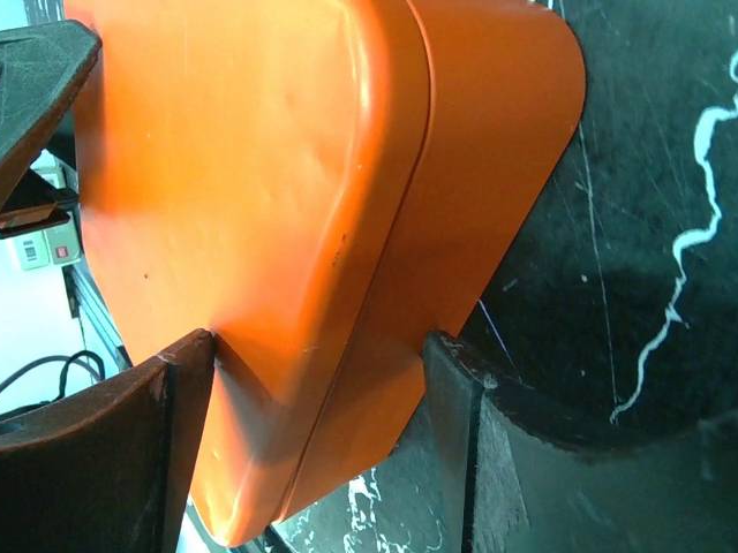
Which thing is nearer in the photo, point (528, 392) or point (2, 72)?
point (528, 392)

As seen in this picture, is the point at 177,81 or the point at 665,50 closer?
the point at 665,50

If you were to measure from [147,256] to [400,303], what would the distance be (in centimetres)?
10.3

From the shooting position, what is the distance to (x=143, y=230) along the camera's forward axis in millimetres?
174

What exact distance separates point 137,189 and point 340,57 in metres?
0.12

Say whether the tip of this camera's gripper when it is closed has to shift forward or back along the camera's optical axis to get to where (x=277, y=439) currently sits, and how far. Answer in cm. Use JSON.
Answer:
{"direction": "back", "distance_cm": 2.0}

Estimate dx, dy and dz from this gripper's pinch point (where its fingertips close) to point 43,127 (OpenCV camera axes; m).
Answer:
(-0.101, -0.072, 0.023)

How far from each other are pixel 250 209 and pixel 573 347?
0.294ft

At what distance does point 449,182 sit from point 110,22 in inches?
5.42

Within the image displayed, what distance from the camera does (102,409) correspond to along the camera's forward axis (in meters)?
0.08

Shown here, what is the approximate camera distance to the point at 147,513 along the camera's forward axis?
9.2 centimetres

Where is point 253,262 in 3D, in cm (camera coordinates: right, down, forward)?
(-2.8, -0.3, 11.8)

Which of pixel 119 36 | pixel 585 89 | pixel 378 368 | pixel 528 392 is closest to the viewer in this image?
pixel 528 392

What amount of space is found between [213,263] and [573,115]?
3.79 inches

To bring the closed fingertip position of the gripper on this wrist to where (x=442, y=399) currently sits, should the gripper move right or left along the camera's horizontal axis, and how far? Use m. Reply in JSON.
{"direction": "right", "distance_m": 0.033}

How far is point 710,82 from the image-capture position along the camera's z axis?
0.323ft

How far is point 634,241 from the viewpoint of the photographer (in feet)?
0.38

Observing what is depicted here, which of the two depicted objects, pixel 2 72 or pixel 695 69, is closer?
pixel 695 69

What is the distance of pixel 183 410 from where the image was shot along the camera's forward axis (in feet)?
0.37

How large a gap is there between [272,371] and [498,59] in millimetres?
83

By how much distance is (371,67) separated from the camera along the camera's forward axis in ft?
0.27

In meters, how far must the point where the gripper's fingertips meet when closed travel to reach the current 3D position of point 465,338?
0.05

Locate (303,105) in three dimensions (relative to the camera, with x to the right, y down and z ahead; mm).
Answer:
(-13, -32, 95)

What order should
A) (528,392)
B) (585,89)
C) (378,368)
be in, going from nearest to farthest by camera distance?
(528,392)
(585,89)
(378,368)

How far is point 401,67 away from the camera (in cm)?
8.4

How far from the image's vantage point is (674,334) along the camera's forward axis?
11.4 centimetres

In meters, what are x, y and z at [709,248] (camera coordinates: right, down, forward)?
(0.069, -0.006, 0.105)
